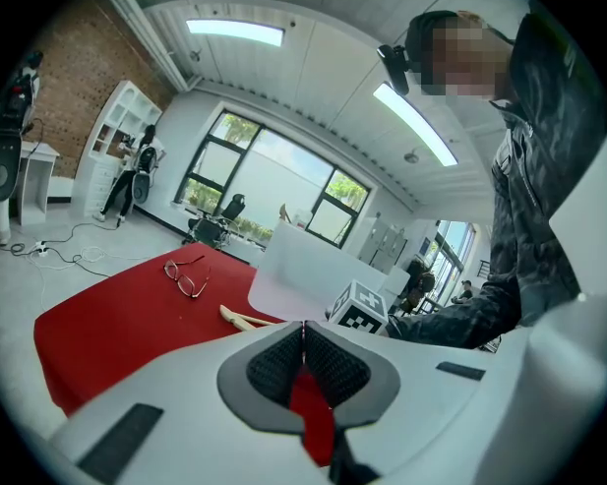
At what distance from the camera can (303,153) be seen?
9.256 ft

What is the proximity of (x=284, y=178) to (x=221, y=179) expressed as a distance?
126.4 centimetres

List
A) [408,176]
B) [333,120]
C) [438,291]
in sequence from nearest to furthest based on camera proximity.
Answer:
[333,120]
[408,176]
[438,291]

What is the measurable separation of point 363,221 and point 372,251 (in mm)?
632

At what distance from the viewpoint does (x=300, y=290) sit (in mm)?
358

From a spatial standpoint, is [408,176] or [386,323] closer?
[386,323]

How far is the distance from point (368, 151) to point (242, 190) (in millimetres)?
2530

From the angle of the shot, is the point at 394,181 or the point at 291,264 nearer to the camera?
the point at 291,264

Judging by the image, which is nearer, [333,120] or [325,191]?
[333,120]

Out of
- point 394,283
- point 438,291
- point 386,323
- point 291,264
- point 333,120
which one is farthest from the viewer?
point 438,291

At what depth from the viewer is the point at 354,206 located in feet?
10.521

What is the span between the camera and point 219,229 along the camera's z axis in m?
1.443

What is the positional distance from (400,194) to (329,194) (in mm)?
1641

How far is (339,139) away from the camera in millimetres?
2472

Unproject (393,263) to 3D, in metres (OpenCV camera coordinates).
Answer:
(1.824, 0.417, 2.755)

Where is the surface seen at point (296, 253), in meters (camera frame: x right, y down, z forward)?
(-0.016, 0.025, 0.336)

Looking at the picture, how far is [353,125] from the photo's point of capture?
78.23 inches

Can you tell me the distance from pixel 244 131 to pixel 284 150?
3.072 ft

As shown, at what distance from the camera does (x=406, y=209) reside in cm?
312.3

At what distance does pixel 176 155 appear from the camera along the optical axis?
6.761ft

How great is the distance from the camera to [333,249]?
34.5 centimetres

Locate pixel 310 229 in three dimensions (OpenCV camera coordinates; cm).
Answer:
(14.7, -27.5, 317.4)

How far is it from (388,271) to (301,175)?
2.632 m
